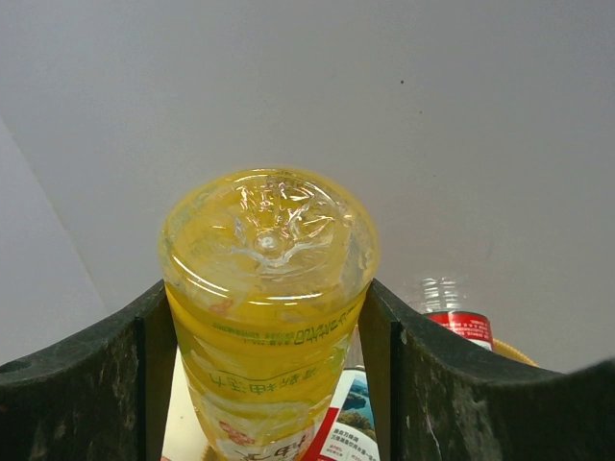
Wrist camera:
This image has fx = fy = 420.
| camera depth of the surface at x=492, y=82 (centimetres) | 34.1 |
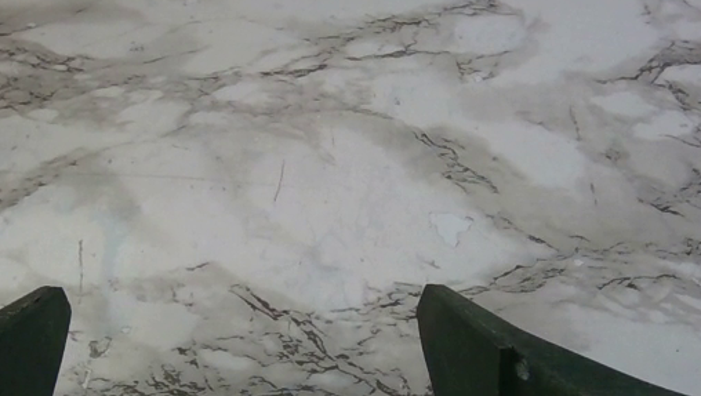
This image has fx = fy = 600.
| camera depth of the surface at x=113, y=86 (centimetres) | 26.2 |
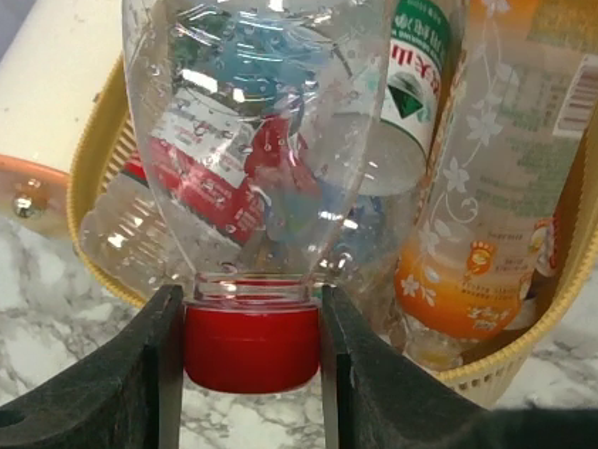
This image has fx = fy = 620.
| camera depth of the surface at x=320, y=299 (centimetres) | 13.5 |
